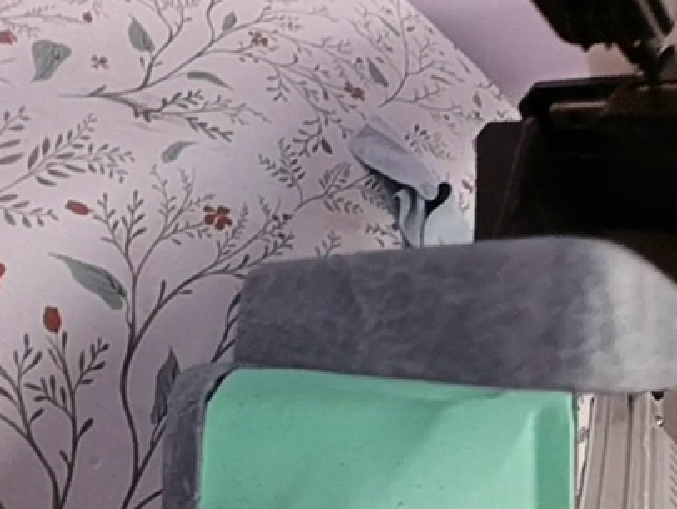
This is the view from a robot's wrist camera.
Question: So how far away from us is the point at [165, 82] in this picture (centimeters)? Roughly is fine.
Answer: Around 27 centimetres.

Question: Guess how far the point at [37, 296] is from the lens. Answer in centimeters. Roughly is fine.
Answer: Around 17 centimetres.

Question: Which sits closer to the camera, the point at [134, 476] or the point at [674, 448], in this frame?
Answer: The point at [134, 476].

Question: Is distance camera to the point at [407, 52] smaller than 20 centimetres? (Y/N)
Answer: N.

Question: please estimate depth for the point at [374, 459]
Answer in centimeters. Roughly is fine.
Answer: Around 14 centimetres.

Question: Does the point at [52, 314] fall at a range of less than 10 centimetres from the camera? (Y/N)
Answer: N.

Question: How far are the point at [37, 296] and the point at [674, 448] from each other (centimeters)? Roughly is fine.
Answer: Around 44 centimetres.

